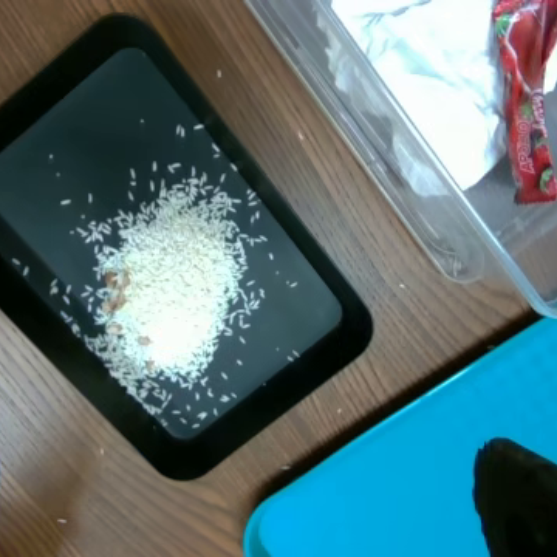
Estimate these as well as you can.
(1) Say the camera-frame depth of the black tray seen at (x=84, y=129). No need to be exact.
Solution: approx. 34 centimeters
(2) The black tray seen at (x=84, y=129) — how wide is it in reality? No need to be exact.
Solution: approx. 21 centimeters
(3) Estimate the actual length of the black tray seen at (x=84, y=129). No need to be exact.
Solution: approx. 29 centimeters
